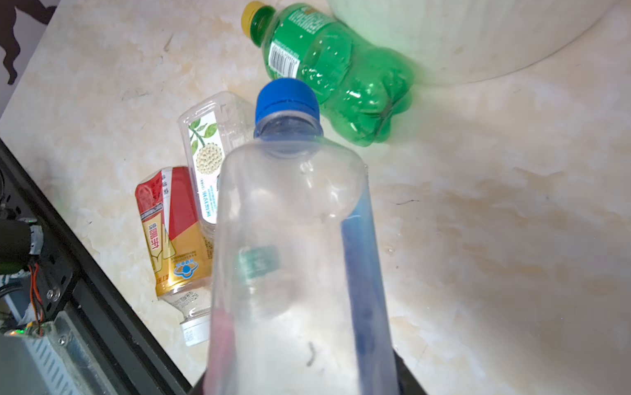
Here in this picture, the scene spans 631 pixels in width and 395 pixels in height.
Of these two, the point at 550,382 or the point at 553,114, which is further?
the point at 553,114

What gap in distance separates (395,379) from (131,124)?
38.1 centimetres

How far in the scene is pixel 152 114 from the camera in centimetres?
32.1

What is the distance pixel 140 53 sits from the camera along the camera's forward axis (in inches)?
13.61

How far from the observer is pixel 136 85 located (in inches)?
13.34

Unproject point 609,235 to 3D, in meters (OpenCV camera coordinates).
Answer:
(0.175, 0.021, 0.171)

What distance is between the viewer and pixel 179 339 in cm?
25.7

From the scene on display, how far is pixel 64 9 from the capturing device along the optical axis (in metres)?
0.430

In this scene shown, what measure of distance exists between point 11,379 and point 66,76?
38.1 centimetres

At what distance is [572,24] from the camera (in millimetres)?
169

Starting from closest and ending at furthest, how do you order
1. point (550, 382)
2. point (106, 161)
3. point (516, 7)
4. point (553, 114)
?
point (516, 7) → point (550, 382) → point (553, 114) → point (106, 161)

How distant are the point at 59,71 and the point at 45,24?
172mm

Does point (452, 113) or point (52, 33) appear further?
point (52, 33)

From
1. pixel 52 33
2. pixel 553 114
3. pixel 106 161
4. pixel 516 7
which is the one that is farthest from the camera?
pixel 52 33

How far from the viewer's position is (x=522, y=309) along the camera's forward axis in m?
0.178

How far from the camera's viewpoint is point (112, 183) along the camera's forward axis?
0.324m

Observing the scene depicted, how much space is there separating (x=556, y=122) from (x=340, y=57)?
0.490ft

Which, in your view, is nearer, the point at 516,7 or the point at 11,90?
the point at 516,7

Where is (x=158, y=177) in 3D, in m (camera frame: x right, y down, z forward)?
(-0.129, -0.016, 0.222)

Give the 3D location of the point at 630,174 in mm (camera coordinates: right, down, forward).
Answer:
(188, -13, 173)

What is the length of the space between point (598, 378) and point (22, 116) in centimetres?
70.5

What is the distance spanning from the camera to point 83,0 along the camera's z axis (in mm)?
415

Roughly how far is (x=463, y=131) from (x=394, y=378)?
0.625 feet
